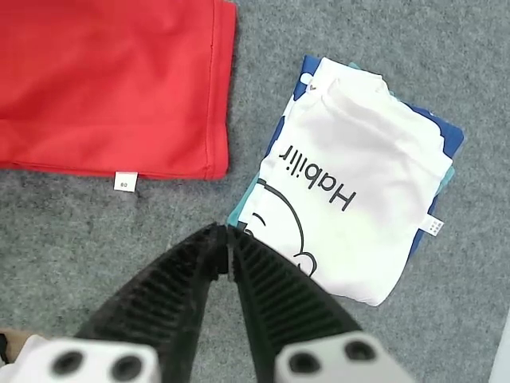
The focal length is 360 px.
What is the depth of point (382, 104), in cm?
25.9
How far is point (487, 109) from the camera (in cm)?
40.2
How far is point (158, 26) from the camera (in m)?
0.274
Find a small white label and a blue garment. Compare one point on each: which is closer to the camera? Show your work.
Small white label: pixel (124, 183), depth ~ 26.8 cm
Blue garment: pixel (452, 135), depth ~ 34.5 cm
Compare the depths: 26.8 < 34.5
Closer to the camera: small white label
